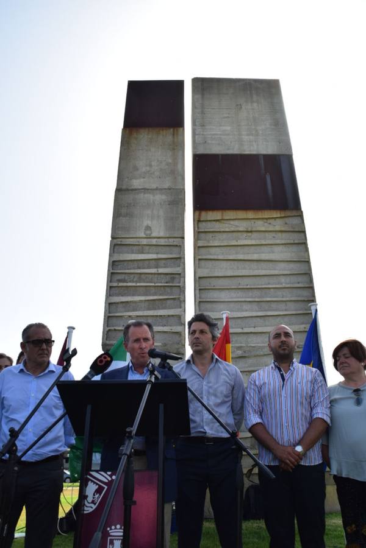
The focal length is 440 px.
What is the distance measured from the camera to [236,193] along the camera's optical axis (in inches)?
336

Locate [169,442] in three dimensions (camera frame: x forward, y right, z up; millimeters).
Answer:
(2838, -89, -1103)

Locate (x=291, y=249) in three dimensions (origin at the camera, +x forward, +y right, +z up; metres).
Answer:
(7.98, 2.00, 0.44)

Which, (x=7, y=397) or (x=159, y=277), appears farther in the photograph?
(x=159, y=277)

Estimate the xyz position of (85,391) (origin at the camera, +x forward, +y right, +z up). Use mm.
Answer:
(2342, -526, -634)

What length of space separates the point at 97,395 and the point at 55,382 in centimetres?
26

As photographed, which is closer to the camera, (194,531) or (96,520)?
(96,520)

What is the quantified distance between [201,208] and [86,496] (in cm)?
656

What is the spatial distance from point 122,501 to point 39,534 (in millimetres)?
901

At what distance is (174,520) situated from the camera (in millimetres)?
5340

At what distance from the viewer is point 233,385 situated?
10.9ft

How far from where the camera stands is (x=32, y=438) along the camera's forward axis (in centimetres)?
303

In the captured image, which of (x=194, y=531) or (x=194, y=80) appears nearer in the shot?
(x=194, y=531)

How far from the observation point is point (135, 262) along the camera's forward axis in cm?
779

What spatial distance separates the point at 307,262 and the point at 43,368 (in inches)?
225

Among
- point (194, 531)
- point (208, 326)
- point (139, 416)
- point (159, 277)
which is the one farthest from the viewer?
point (159, 277)

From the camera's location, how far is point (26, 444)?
3.01 meters

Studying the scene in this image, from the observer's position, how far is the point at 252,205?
8.39 metres

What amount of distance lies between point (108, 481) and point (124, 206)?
6.39m

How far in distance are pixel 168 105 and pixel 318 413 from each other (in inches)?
318

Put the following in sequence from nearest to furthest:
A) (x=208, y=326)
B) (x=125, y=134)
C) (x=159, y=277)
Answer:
(x=208, y=326) → (x=159, y=277) → (x=125, y=134)

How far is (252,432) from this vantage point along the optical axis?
3.12 meters

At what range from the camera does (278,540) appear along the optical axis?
2.82 m
